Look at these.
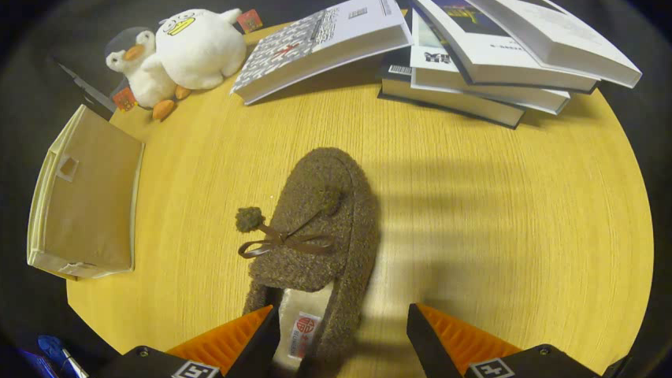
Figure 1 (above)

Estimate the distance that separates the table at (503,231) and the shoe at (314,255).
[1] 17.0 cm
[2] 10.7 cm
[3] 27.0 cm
[1]
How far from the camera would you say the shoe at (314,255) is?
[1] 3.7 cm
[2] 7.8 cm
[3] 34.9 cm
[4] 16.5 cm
[4]
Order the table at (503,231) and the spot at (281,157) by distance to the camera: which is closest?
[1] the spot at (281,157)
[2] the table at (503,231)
[2]
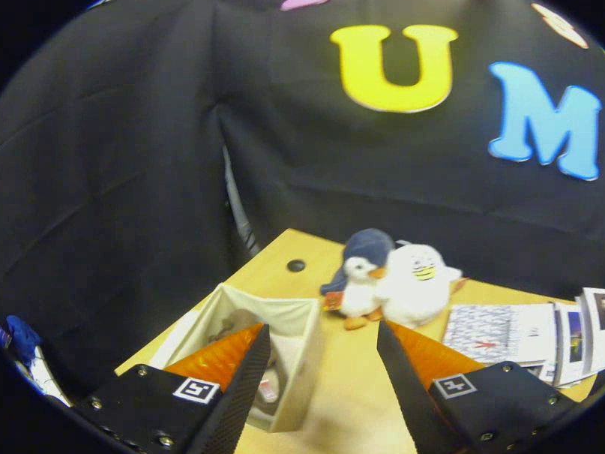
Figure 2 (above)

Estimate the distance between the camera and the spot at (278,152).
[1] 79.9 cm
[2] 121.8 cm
[1]
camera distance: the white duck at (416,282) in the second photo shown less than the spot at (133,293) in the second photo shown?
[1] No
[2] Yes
[2]
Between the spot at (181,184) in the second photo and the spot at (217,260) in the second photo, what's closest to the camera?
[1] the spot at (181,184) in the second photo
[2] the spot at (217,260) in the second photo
[1]
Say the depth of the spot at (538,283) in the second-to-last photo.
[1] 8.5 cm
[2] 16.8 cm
[2]
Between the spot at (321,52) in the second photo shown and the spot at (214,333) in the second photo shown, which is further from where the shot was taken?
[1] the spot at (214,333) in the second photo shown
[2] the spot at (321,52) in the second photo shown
[2]
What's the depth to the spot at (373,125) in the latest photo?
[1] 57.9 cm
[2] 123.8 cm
[1]
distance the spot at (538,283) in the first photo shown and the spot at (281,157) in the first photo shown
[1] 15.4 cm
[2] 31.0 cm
[2]
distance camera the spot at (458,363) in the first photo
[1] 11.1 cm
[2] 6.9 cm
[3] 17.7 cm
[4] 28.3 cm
[2]
